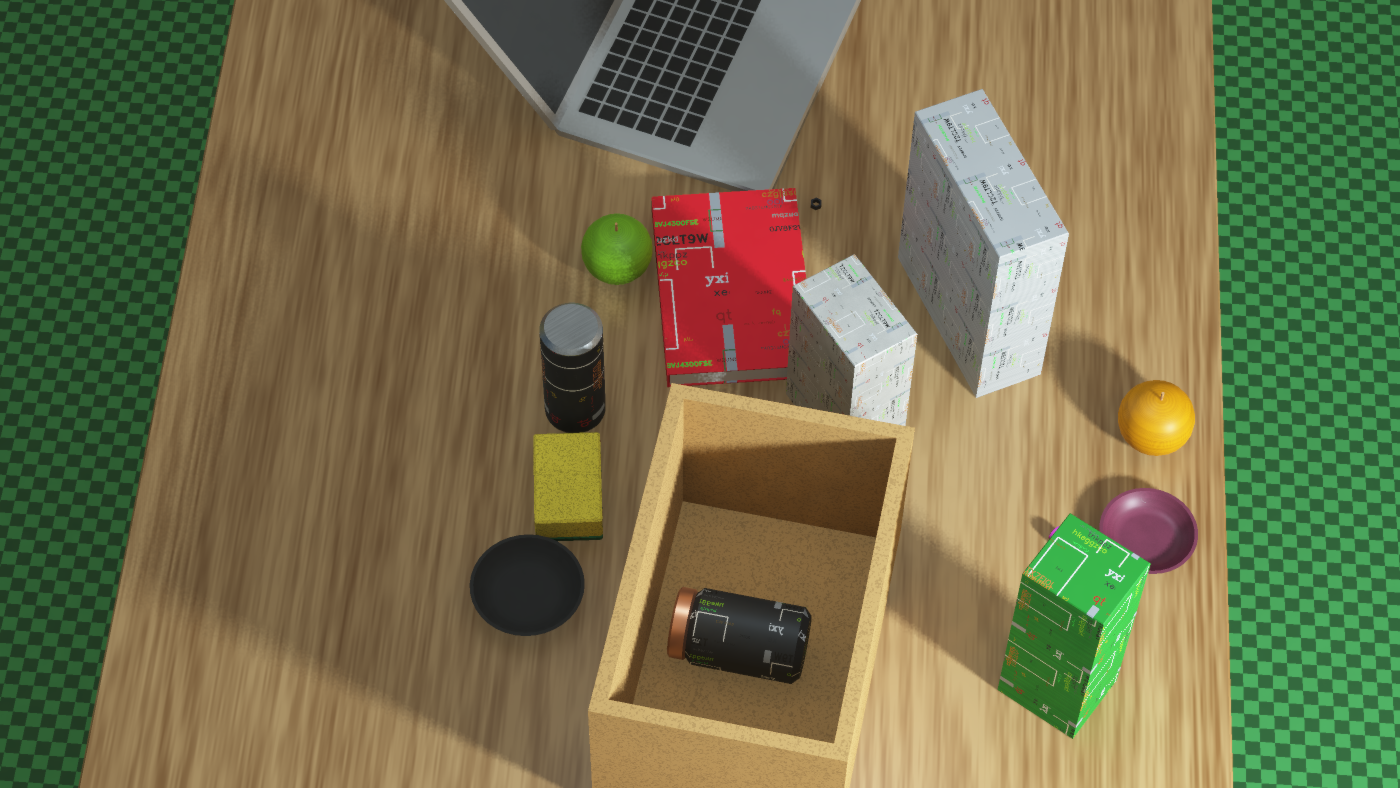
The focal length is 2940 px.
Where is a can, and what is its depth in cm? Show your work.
Position in the image: (573, 367)
Opposite edges: (542, 369), (603, 366)
Size in pixels = √((603 − 542)² + (369 − 366)²) = 61 px
Physical size ≈ 5.1 cm
Depth = focal length × physical size ÷ size in pixels = 2940 × 5.1 ÷ 61 = 245.8 cm
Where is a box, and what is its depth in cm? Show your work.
Position in the image: (849, 346)
Opposite edges: (841, 413), (861, 263)
Size in pixels = √((861 − 841)² + (413 − 263)²) = 151 px
Physical size ≈ 12.7 cm
Depth = focal length × physical size ÷ size in pixels = 2940 × 12.7 ÷ 151 = 247.3 cm
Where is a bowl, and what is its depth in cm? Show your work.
Position in the image: (527, 585)
Opposite edges: (470, 585), (584, 585)
Size in pixels = 584 − 470 = 114 px
Physical size ≈ 9.5 cm
Depth = focal length × physical size ÷ size in pixels = 2940 × 9.5 ÷ 114 = 245.0 cm
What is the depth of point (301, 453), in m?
2.54
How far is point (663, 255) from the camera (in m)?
2.63
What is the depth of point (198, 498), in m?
2.52
